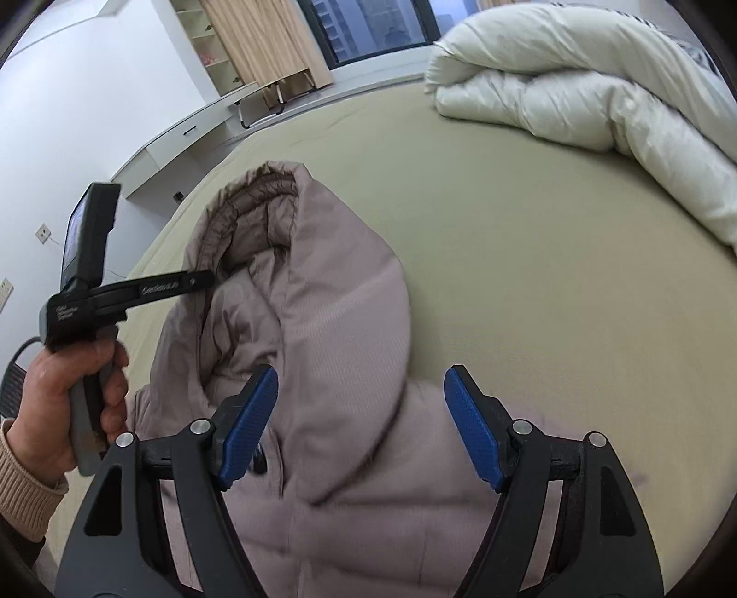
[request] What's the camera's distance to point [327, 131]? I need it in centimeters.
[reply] 78.8 centimeters
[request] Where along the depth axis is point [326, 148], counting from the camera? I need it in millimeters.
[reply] 676 millimeters
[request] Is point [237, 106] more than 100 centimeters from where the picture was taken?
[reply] yes
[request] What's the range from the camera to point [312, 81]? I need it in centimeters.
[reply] 203.1 centimeters
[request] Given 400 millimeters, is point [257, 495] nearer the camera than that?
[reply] yes
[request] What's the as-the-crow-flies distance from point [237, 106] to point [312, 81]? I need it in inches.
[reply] 30.6 inches
